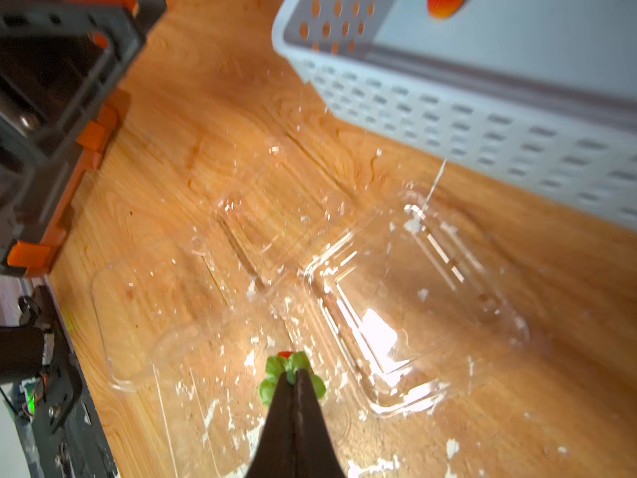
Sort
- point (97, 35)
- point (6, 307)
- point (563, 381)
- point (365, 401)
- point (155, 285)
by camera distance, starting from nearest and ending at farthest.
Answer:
point (97, 35) < point (563, 381) < point (365, 401) < point (155, 285) < point (6, 307)

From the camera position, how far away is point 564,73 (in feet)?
0.568

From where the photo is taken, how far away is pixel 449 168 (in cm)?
19.0

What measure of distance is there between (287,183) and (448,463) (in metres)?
0.210

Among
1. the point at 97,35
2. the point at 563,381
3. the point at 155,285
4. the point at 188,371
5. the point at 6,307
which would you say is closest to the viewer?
the point at 97,35

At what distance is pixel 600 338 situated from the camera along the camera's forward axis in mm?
148

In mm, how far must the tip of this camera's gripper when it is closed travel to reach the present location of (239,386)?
155

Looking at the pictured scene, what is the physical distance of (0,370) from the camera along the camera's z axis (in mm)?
280

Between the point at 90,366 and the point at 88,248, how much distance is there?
0.499 ft

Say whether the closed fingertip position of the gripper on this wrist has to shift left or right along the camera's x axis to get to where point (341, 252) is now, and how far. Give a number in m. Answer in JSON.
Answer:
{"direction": "right", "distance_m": 0.025}

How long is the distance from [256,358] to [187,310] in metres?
0.094

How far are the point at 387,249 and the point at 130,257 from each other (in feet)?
1.007

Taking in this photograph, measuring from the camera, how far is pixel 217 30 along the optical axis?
0.324 meters

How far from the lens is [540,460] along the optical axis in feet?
0.487

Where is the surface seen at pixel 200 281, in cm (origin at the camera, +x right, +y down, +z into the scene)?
(-11.9, 4.0, 26.0)

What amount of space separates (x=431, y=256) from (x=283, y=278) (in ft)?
0.372

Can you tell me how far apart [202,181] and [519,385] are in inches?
11.92

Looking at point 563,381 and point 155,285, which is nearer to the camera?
point 563,381

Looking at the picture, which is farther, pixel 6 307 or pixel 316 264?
pixel 6 307

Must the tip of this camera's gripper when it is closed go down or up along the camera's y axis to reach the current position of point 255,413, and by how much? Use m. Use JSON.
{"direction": "down", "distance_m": 0.081}

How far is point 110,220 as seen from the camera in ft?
1.138

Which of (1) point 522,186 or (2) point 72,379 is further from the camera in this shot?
(2) point 72,379

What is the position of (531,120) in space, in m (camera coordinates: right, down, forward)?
(0.081, -0.043, 0.110)

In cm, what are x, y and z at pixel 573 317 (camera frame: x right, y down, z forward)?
(13.3, 3.8, 15.3)

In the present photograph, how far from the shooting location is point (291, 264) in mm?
224

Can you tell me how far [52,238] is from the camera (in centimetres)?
36.9

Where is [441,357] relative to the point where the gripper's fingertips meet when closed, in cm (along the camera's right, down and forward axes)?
(8.2, 1.9, 7.6)
